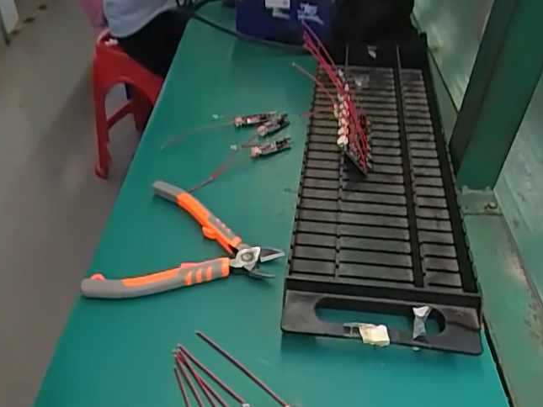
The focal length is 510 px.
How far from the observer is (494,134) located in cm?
42.5

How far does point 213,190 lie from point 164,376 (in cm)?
17.6

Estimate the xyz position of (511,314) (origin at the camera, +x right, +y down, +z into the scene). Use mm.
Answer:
(178, 83, 384)

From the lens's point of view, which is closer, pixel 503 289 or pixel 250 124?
pixel 503 289

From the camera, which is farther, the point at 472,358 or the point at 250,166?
the point at 250,166

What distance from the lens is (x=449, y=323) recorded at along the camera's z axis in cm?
35.1

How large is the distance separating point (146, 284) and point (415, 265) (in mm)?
210

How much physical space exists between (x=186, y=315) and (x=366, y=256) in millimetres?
152

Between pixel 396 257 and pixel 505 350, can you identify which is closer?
pixel 505 350

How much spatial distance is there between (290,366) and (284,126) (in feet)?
0.895

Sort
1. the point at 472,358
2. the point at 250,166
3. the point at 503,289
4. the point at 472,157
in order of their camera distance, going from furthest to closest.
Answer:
1. the point at 250,166
2. the point at 472,157
3. the point at 503,289
4. the point at 472,358

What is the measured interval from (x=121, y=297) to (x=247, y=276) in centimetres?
9.8

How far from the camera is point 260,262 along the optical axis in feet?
1.361

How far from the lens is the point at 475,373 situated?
0.336 metres

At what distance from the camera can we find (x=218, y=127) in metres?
0.542

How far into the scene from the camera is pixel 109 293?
39.3 centimetres

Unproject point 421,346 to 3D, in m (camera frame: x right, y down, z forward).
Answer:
(0.099, 0.095, 0.342)

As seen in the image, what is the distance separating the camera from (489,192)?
470mm

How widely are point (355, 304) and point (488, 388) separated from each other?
0.098 metres

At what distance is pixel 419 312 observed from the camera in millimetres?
347

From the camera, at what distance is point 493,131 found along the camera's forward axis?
1.389ft

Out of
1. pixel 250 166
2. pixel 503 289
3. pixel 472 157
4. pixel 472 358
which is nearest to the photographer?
pixel 472 358

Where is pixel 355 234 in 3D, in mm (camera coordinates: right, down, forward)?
(72, 26, 439)
